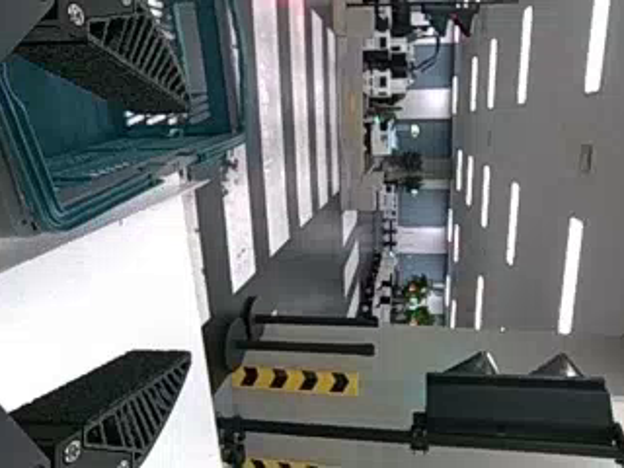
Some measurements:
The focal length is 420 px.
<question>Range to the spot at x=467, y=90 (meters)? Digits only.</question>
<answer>10.491</answer>
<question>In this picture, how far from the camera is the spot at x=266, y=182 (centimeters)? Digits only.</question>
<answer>328.2</answer>
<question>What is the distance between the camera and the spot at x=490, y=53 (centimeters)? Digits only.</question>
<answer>791.6</answer>
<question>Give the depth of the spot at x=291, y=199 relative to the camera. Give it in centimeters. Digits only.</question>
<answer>397.2</answer>
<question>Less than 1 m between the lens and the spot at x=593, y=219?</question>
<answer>No.</answer>
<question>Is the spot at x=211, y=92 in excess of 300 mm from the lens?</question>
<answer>Yes.</answer>
